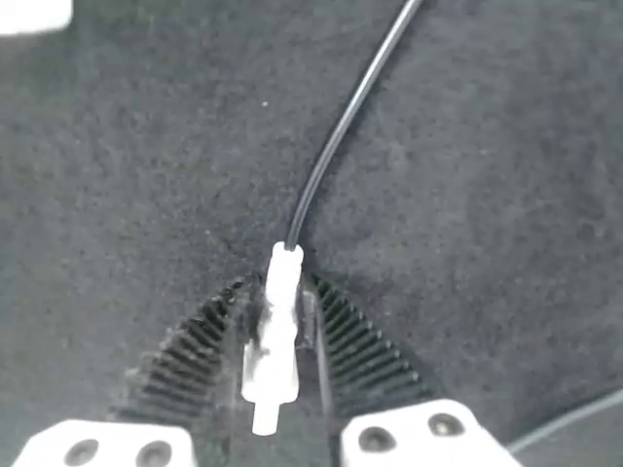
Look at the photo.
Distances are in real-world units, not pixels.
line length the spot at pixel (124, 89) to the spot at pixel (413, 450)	9 cm
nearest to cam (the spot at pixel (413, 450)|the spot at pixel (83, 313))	The spot at pixel (413, 450)
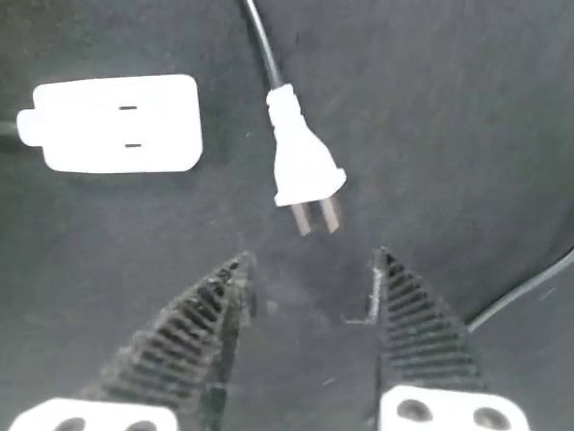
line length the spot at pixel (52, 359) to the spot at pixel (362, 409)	14 cm
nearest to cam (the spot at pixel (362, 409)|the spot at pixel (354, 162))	The spot at pixel (354, 162)
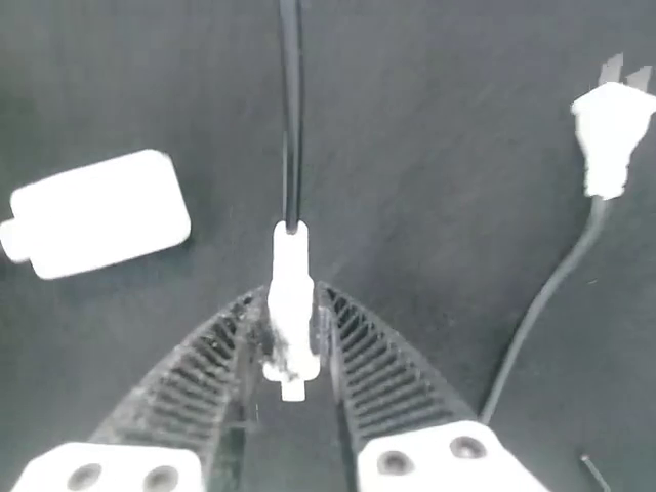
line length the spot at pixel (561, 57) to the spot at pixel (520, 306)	10 cm
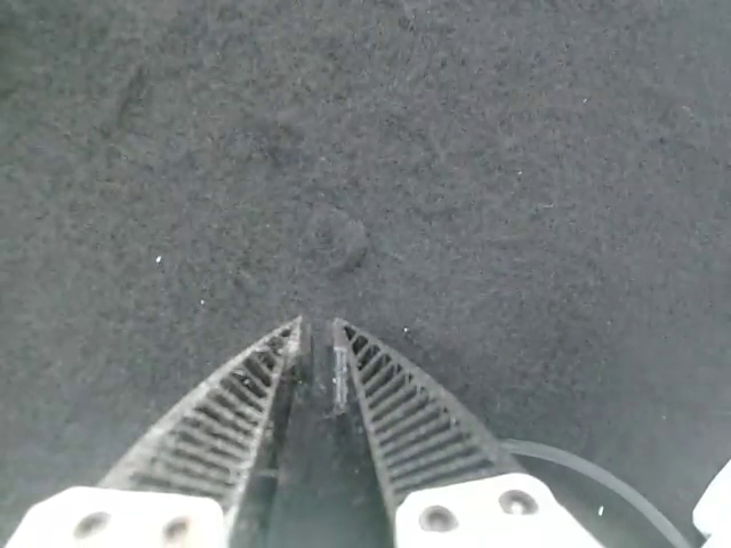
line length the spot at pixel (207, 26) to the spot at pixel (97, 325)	9 cm
